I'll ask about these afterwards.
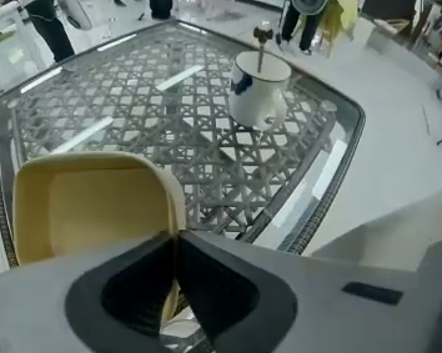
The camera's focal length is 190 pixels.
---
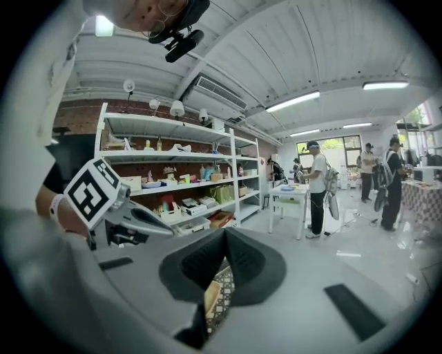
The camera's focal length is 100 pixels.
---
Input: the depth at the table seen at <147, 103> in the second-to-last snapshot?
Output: The depth is 29.5 centimetres.
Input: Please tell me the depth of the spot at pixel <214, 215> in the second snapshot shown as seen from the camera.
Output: Its depth is about 208.1 centimetres.
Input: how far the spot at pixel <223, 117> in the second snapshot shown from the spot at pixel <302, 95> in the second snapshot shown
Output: I'd say 181.3 centimetres.
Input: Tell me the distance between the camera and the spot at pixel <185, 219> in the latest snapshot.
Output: About 125.9 centimetres from the camera.
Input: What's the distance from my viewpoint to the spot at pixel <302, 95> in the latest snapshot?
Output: Roughly 143.3 centimetres.
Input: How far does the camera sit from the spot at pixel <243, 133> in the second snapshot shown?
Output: The spot at pixel <243, 133> in the second snapshot shown sits about 339.2 centimetres away.
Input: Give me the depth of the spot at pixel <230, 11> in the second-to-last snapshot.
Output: About 232.6 centimetres from the camera.
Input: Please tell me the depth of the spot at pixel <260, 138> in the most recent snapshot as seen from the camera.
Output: Its depth is about 412.7 centimetres.
